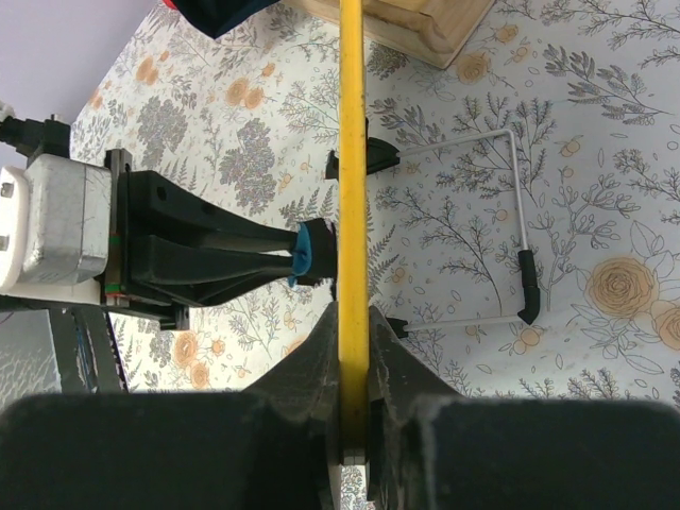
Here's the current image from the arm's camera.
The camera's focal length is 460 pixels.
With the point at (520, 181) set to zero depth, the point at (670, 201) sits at -6.0 cm.
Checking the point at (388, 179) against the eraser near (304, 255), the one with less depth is the eraser near (304, 255).
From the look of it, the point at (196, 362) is 50.2 cm from the camera.
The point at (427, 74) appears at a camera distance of 41.6 cm.
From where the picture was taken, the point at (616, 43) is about 32.3 cm away.
